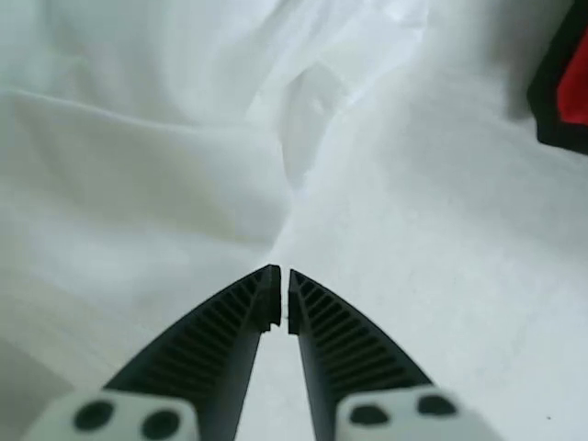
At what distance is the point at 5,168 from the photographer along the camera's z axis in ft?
0.470

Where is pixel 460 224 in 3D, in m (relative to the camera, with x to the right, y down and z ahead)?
(0.057, 0.001, 0.150)

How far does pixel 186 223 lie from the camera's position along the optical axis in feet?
0.488

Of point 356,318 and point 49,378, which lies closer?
point 356,318

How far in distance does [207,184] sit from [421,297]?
0.089 metres

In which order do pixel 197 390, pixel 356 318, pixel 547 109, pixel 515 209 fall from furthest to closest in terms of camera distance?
pixel 515 209 → pixel 547 109 → pixel 356 318 → pixel 197 390

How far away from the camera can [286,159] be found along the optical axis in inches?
5.67

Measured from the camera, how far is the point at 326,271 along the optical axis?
0.503 ft

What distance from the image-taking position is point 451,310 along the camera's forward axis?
0.516 feet

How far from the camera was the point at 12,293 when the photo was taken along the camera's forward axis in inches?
6.03

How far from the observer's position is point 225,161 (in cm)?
14.4

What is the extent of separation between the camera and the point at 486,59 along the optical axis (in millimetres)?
137

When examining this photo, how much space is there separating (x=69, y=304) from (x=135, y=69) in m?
0.089

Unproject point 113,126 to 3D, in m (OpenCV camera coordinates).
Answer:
(-0.064, -0.032, 0.141)

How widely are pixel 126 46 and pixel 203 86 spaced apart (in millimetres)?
27

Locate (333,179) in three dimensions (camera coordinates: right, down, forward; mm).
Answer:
(11, -15, 146)

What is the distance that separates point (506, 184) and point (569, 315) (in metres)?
0.059

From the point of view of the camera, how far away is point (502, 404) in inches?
6.56

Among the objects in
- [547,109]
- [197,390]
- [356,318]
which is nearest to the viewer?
[197,390]

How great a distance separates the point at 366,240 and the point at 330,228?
1.4cm

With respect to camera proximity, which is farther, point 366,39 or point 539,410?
point 539,410

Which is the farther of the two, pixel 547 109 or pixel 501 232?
pixel 501 232

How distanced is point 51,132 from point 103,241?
0.040m
